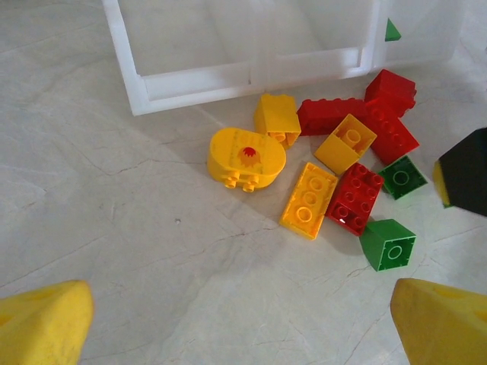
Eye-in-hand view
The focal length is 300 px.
### From the camera's view, the space between the green cube at (386, 241) and the yellow brick at (305, 211) lies on which side of the yellow brick at (305, 211), right or left?
right

### If the gripper were lined up over the green cube at (386, 241) but meant to reach the yellow brick at (305, 211), which way should it shift in the image, right or left?
left

